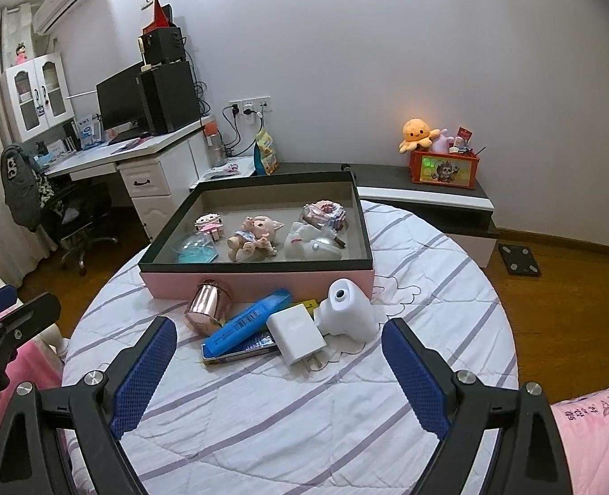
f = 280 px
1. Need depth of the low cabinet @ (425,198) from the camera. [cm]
109.3 centimeters
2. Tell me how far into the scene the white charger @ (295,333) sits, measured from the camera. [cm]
24.9 centimeters
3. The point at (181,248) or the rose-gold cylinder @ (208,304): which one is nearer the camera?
the rose-gold cylinder @ (208,304)
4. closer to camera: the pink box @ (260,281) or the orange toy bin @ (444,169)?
the pink box
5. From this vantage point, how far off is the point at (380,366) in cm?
23.7 centimeters
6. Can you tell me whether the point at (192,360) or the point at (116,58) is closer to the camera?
the point at (192,360)
